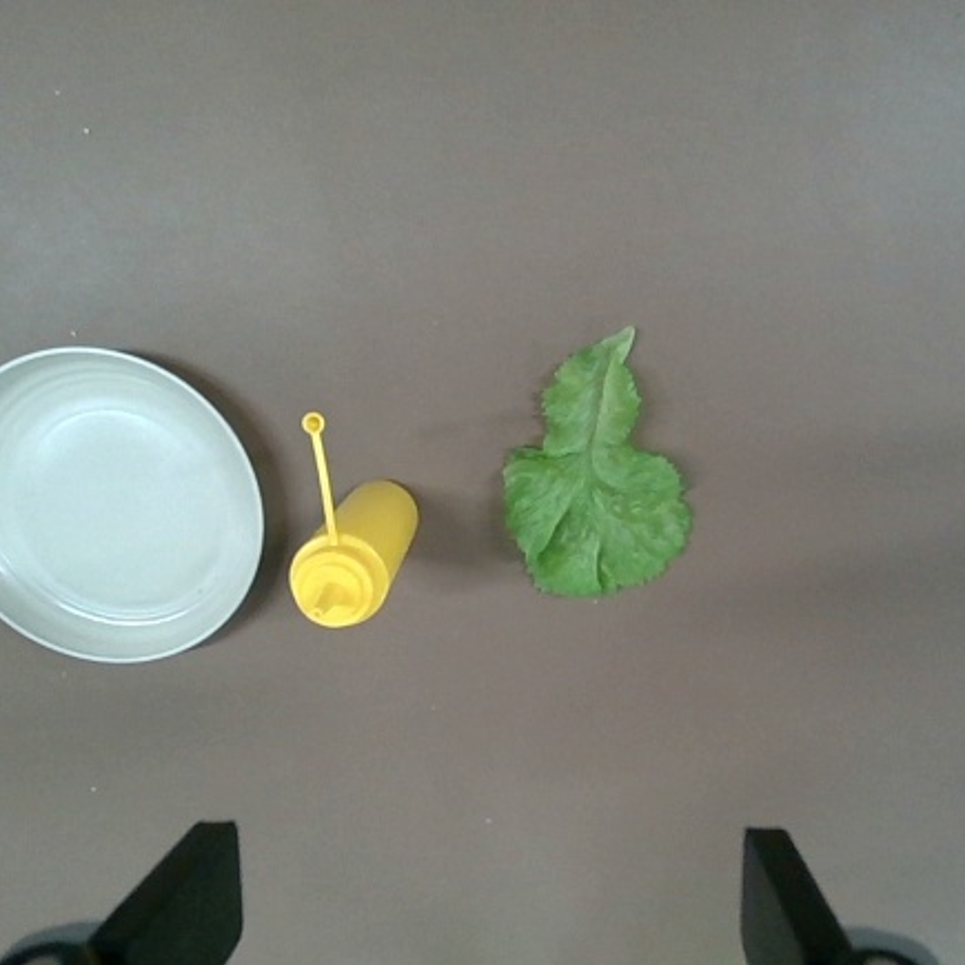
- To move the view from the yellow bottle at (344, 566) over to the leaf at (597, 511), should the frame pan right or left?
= right
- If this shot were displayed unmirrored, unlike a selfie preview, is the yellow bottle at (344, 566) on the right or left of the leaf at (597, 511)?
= left
